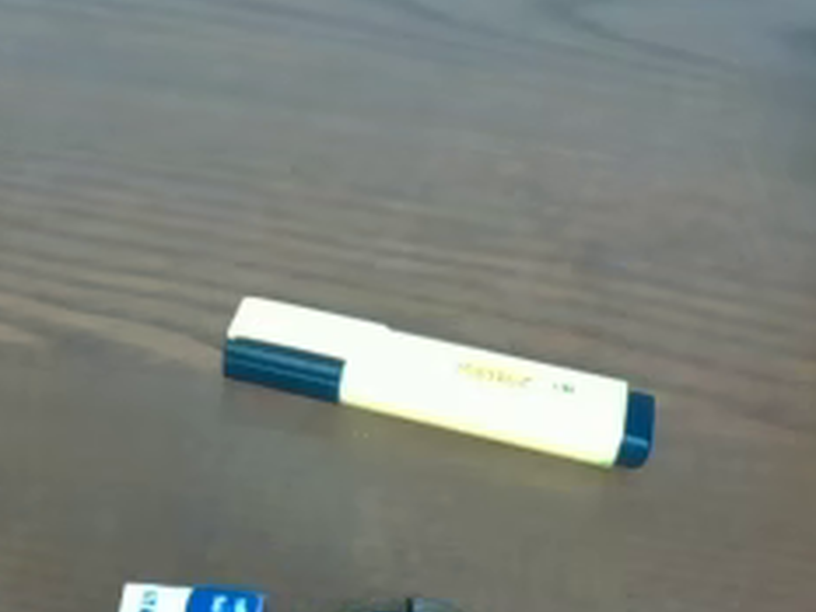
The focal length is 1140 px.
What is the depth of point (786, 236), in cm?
38.2
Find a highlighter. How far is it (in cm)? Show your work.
Pixel: (558, 410)
Edge pixels: (230, 334), (653, 432)
Apparent size = sqrt((653 - 230)^2 + (432 - 334)^2) = 434 px
Actual size: about 11.6 cm
Depth = focal length * actual size / apparent size = 1140 * 11.6 / 434 = 30.5 cm
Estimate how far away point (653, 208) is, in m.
0.39
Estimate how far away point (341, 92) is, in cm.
42.6
